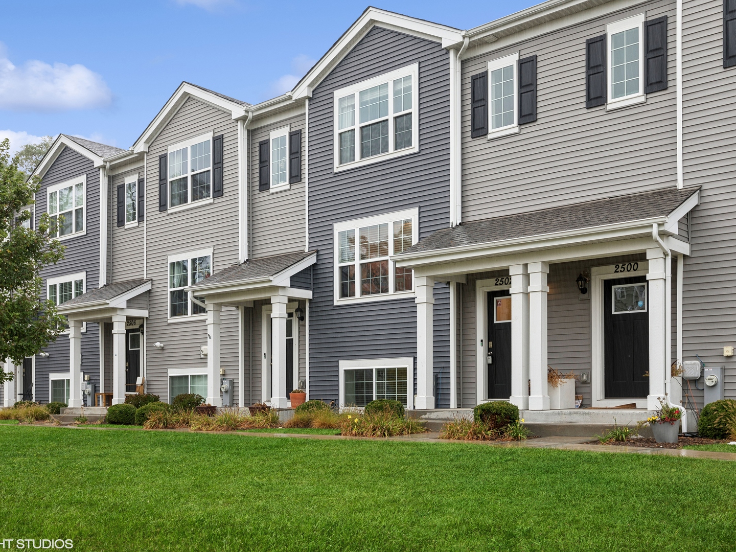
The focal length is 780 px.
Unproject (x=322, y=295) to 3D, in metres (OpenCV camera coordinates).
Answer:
(-1.03, 0.43, 17.71)

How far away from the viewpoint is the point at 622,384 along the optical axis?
13134mm

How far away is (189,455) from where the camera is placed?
34.3 ft

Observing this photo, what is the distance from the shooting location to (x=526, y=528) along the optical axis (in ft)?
18.9

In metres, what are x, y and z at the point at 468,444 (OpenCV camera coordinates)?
(1.32, 2.23, 10.30)

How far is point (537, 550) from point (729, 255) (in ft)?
26.9

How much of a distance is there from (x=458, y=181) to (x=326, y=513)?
33.0ft

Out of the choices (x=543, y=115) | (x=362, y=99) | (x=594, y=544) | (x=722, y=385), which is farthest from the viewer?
(x=362, y=99)

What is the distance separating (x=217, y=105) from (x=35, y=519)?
1530cm

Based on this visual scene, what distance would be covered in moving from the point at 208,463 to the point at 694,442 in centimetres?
643

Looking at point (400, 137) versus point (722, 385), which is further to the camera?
point (400, 137)

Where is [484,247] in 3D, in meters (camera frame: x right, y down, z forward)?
(1.97, -0.49, 13.20)

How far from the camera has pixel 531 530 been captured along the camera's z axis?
5.71 m

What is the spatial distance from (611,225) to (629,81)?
3153 mm

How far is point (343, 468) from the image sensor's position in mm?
8656

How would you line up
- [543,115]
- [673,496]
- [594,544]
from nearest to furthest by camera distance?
[594,544] < [673,496] < [543,115]

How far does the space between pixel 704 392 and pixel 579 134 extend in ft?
16.1

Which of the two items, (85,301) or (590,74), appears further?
(85,301)

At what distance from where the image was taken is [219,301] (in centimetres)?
1861

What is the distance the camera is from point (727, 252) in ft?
38.9

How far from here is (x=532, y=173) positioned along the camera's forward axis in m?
14.5

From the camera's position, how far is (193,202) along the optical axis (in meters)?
21.1

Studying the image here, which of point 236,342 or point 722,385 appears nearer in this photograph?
point 722,385
